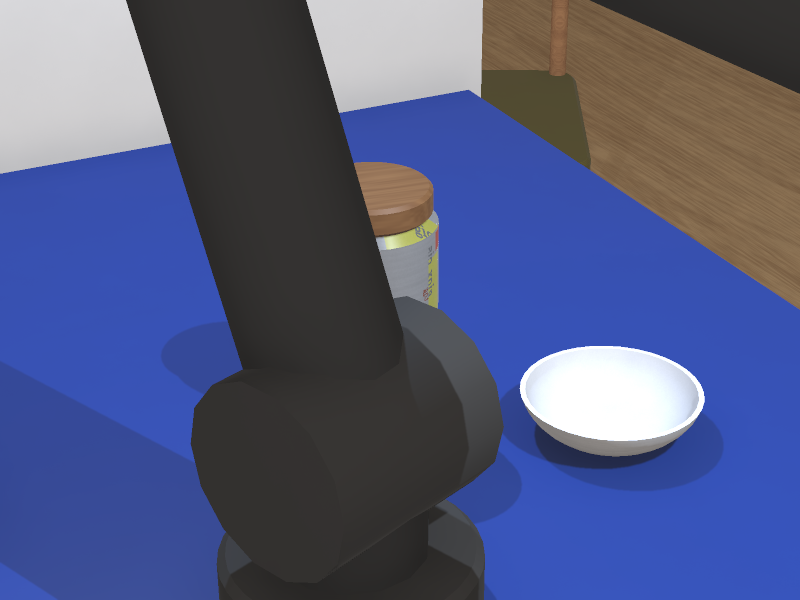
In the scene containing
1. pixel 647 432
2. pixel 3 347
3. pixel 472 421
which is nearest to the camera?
pixel 472 421

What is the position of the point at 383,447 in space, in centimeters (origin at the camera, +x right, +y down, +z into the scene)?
(-0.7, 6.1, 66.2)

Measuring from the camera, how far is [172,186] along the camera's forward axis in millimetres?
1190

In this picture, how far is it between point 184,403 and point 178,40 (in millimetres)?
324

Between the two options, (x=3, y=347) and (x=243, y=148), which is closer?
(x=243, y=148)

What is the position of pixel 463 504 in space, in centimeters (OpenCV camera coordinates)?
(3.3, 10.6, 82.8)

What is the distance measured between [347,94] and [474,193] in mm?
195

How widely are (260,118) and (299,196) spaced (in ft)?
0.117

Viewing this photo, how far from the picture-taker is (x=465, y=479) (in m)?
0.714

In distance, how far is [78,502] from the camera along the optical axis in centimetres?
83.1

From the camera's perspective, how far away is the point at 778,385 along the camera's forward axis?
3.058ft

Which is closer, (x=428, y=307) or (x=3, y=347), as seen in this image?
(x=428, y=307)

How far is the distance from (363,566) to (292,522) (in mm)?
47

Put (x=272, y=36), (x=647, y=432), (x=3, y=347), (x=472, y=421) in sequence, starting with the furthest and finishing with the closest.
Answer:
(x=3, y=347) > (x=647, y=432) > (x=472, y=421) > (x=272, y=36)

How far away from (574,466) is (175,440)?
220mm

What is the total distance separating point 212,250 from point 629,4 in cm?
24.4

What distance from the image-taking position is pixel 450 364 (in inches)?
27.44

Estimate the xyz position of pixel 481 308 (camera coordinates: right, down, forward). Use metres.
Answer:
(0.052, 0.005, 1.018)

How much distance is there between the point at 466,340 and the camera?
70.8 centimetres

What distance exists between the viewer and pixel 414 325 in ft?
2.311

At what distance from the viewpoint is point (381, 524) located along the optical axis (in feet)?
2.209

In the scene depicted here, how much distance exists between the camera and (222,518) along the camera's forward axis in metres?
0.710

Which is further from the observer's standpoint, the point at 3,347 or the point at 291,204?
the point at 3,347
